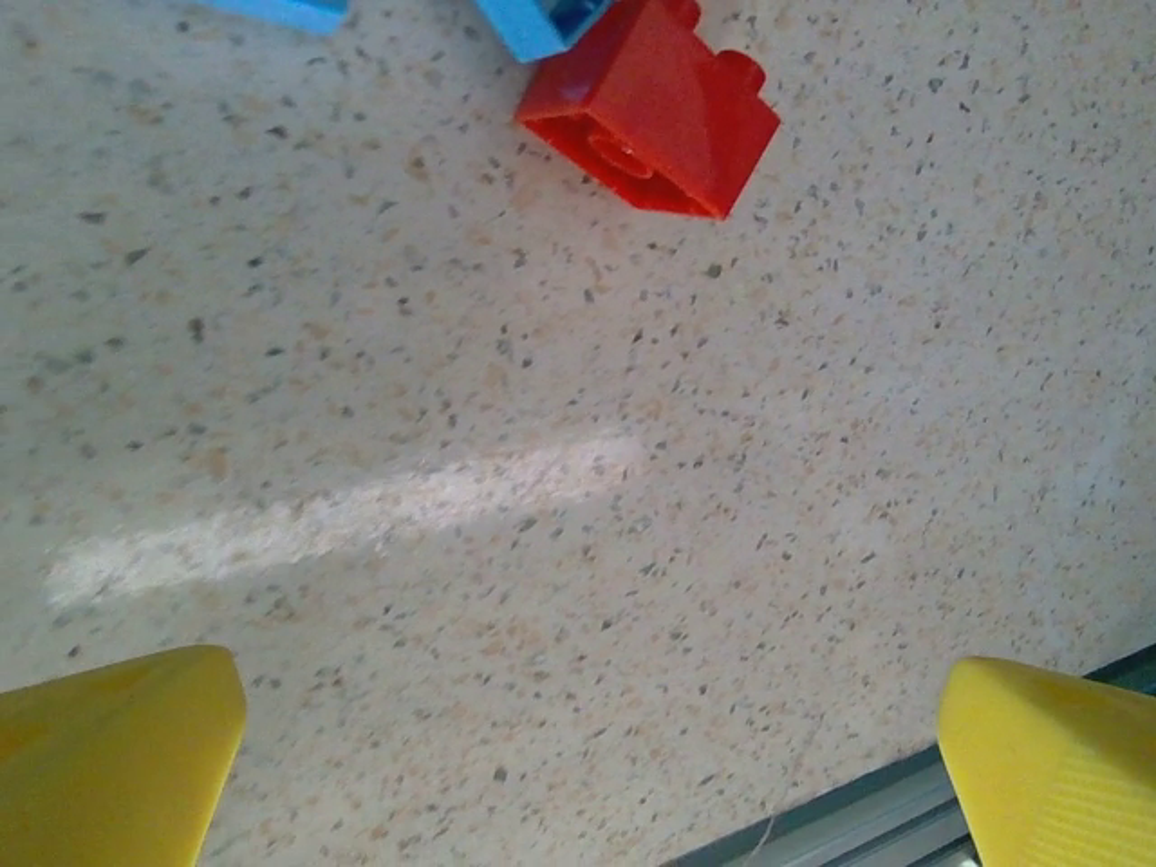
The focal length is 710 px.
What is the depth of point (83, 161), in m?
0.105
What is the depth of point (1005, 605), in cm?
25.7
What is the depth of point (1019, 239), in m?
0.194
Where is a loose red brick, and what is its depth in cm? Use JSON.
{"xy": [649, 107], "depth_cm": 10.6}
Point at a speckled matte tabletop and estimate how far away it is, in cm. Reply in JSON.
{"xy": [542, 542], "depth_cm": 16.3}
